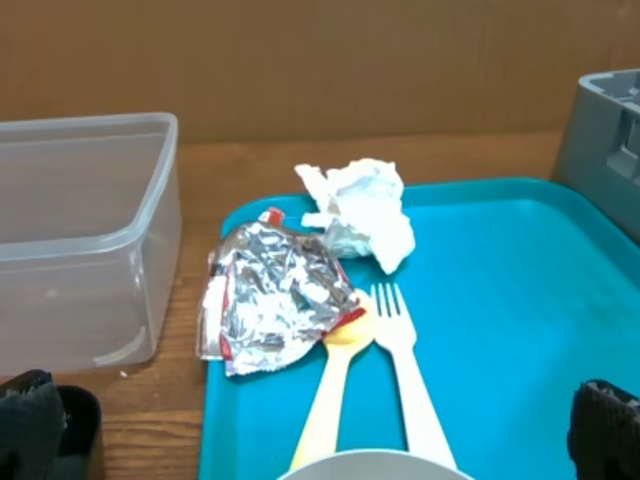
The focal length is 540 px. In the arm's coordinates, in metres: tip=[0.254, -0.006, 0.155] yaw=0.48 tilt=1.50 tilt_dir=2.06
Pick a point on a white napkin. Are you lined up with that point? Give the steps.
White napkin: at (366, 225)
Spot straight below the gripper: below the image
Offset right in the image ≈ 0.030 m
Offset up in the image ≈ 0.253 m
Image right, in the arm's axes = (cos(yaw), sin(yaw)) = (cos(0.48), sin(0.48)) = (0.887, 0.462)
Image up, in the arm's axes = (-sin(yaw), cos(yaw)) = (-0.462, 0.887)
Move = offset right × image right + offset up × image up = 0.030 × (0.887, 0.462) + 0.253 × (-0.462, 0.887) = (-0.090, 0.238) m
Goal = tip + move = (0.254, -0.006) + (-0.090, 0.238) = (0.164, 0.232) m
Length of the move = √((-0.090)² + 0.238²) = 0.254 m
Lined up (within 0.02 m)? 0.254 ≥ 0.02, so no
